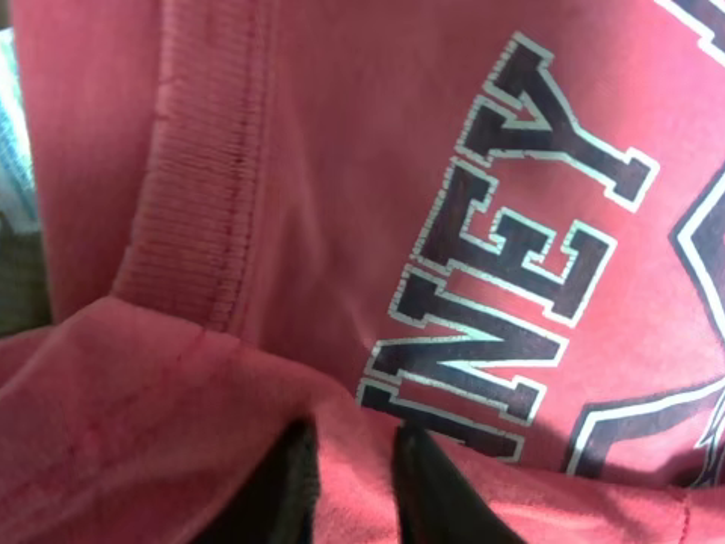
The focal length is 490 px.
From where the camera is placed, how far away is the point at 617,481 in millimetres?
129

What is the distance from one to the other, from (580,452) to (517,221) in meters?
0.064

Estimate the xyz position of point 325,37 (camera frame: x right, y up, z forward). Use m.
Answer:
(-0.007, 0.042, 0.087)

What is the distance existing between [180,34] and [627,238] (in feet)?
0.330

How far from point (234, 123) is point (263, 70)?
0.035 ft

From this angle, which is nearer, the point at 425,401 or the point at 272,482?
the point at 272,482

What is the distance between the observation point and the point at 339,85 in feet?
0.296

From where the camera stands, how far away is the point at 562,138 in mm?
102

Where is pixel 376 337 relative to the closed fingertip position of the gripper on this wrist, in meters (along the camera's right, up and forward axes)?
(0.005, 0.020, 0.010)

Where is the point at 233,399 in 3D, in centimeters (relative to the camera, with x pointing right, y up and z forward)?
(-2.5, -2.5, 9.5)

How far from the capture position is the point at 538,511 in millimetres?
113

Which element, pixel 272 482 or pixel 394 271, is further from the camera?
pixel 394 271

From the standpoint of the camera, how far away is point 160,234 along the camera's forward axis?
0.090m

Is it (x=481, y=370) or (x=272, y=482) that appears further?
(x=481, y=370)

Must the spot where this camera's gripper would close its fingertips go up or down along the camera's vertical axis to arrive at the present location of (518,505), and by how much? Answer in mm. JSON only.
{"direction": "down", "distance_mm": 19}

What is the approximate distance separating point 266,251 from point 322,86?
0.108ft

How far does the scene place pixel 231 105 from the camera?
87mm

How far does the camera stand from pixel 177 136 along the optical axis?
0.283 feet

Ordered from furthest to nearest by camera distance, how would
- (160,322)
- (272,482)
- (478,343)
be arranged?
(478,343) > (160,322) > (272,482)

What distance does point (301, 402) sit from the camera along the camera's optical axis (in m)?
0.097

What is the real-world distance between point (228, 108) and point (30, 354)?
0.187ft

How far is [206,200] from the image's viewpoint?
0.090 m

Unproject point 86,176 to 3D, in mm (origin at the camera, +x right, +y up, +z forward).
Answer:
(-49, 17, 85)

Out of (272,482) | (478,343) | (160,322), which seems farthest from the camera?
(478,343)

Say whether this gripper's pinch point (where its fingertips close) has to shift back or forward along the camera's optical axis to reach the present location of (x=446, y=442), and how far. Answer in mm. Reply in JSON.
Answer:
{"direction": "forward", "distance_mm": 21}

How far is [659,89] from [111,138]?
109 millimetres

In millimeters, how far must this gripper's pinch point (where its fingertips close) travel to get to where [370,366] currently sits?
19
